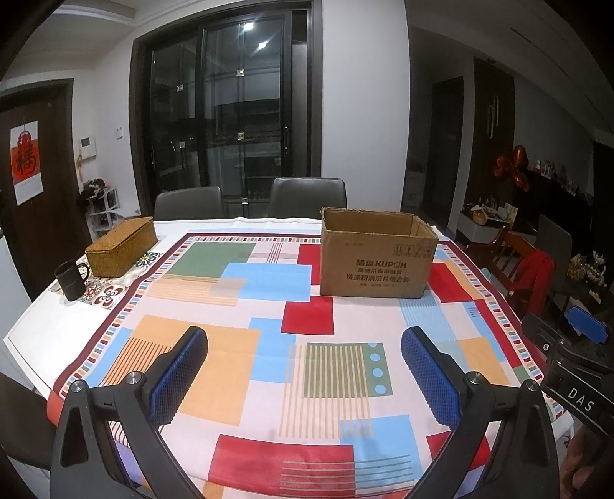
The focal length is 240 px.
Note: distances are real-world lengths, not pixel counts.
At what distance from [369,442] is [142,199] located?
2.180 metres

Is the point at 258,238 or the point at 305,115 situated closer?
the point at 258,238

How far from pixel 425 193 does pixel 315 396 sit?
3726 mm

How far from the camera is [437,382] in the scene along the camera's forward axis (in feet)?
0.225

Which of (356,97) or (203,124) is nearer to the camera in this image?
(356,97)

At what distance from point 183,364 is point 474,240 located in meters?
2.632

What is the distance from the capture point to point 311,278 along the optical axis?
548 mm

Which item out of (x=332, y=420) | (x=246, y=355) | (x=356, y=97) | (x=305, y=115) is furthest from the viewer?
(x=305, y=115)

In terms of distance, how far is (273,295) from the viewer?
1.609ft

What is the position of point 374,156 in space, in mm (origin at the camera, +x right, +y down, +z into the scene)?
(464, -688, 1408)

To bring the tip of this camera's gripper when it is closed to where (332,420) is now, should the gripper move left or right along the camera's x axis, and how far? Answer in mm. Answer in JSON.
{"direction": "right", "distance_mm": 38}

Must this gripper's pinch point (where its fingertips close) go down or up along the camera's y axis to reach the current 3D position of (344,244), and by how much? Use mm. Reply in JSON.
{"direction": "up", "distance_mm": 64}

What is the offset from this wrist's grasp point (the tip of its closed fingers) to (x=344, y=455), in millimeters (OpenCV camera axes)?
(50, 204, 84)

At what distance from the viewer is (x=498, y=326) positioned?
1.233ft

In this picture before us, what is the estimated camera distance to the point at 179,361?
0.079 meters

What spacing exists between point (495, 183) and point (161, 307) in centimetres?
309.3

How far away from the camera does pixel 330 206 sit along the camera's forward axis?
110.9cm

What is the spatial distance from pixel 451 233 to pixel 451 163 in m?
0.931

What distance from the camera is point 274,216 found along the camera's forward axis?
3.718ft

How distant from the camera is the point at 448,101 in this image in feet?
7.199

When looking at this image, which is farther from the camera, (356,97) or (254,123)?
(254,123)

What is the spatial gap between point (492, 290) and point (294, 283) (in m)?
0.525

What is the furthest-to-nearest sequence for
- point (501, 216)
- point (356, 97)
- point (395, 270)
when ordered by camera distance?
point (501, 216)
point (356, 97)
point (395, 270)

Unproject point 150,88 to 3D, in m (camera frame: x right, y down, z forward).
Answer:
(-1.289, -1.450, 1.257)

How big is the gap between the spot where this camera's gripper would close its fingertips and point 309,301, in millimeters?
347

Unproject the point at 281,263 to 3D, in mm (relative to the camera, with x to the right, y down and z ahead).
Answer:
(-59, 7, 607)

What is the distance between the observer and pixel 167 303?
0.456m
